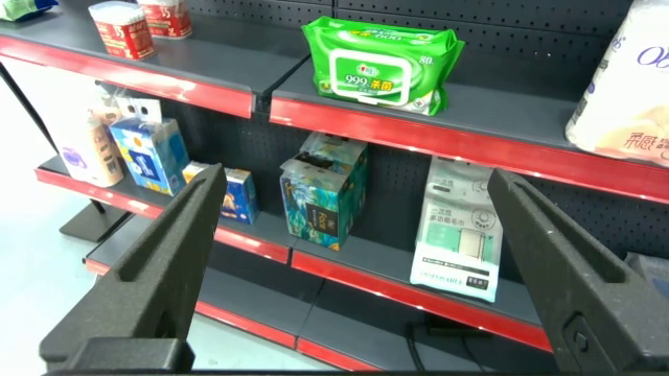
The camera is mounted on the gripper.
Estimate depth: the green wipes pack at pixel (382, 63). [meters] The camera sees the green wipes pack at pixel (382, 63) at a depth of 0.450 m.
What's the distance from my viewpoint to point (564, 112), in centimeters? Point (564, 112) appears at a camera distance of 50.3 cm.
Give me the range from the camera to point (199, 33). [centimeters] In this image, the depth of point (199, 33) is roughly 70.5 cm.
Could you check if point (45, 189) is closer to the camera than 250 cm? Yes
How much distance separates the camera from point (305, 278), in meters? Along the camera's viewing axis, point (305, 278) is 1.116 m out.
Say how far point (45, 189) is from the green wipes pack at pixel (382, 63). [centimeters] The distance separating point (45, 189) and the green wipes pack at pixel (382, 63) is roughly 175.1 cm.
